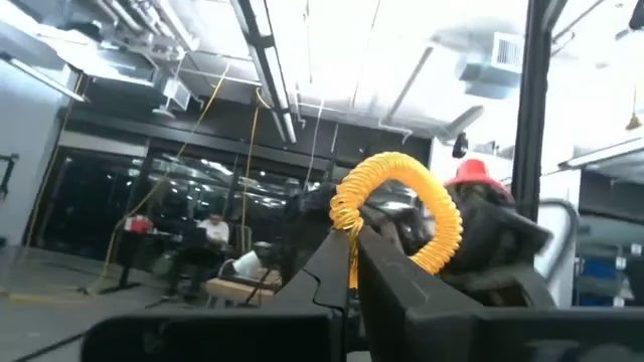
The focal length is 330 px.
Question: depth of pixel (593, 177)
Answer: Approximately 373 cm

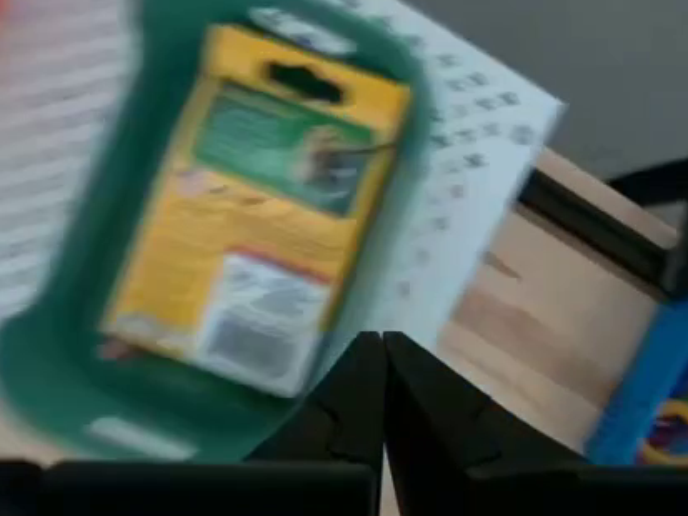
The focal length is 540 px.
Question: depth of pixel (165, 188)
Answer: Approximately 21 cm

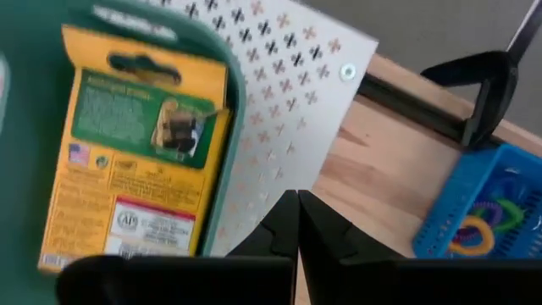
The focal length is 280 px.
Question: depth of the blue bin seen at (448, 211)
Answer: Approximately 28 cm

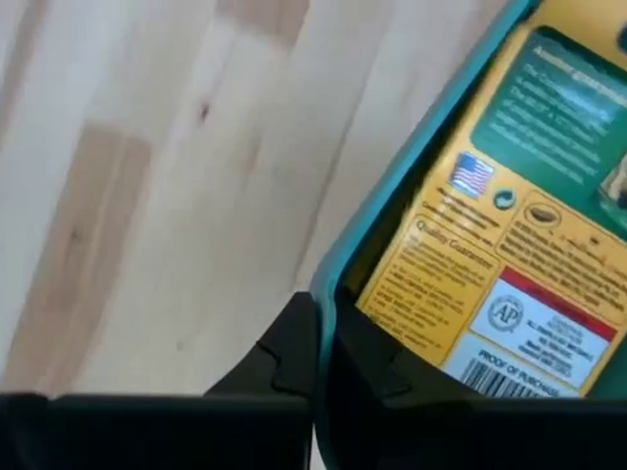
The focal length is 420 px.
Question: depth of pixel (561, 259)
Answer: Approximately 12 cm

